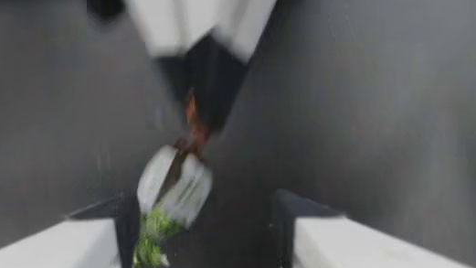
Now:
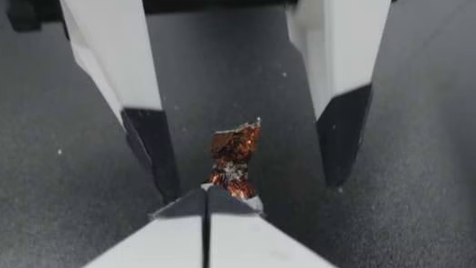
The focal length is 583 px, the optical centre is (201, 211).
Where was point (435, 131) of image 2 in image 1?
[454, 146]
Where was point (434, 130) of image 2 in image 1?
[454, 145]
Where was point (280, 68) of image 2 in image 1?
[308, 82]
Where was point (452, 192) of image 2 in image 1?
[470, 203]
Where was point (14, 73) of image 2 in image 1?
[53, 77]
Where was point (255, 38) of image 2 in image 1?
[284, 54]
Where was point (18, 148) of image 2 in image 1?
[57, 147]
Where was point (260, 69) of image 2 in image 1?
[289, 82]
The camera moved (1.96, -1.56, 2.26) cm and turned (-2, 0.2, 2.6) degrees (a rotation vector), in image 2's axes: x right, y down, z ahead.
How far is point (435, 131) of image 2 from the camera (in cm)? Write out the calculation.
Same point in image 1: (454, 146)
Lens distortion: small
Corrected for the turn = (454, 146) rotated by (2, -0.2, -2.6) degrees = (449, 114)
Disparity in y = 114 - 131 = -17 px
Pixels from centre = 114 - 211 = -97 px
Depth = (focal length * move down - pixels from centre * move ahead) / disparity = (583 * (-1.56) - (-97) * 2.26) / (-17) = (-909.48 - (-219.22)) / (-17) = -690.26 / (-17) = 40.6 cm
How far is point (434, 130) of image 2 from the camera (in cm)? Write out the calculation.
Same point in image 1: (454, 145)
Lens distortion: small
Corrected for the turn = (454, 145) rotated by (2, -0.2, -2.6) degrees = (449, 113)
Disparity in y = 113 - 130 = -17 px
Pixels from centre = 113 - 211 = -98 px
Depth = (focal length * move down - pixels from centre * move ahead) / disparity = (583 * (-1.56) - (-98) * 2.26) / (-17) = (-909.48 - (-221.48)) / (-17) = -688 / (-17) = 40.5 cm
